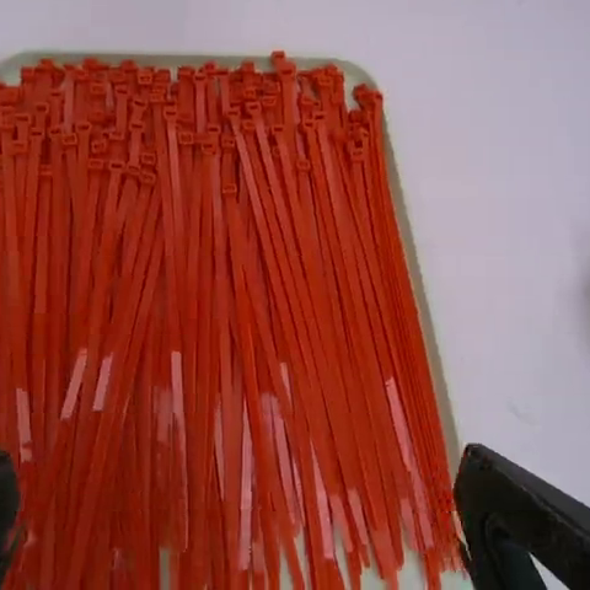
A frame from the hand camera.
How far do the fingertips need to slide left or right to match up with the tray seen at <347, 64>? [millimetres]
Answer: I'd say 80 millimetres right.
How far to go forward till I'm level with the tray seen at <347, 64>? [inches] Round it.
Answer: Close to 12 inches.
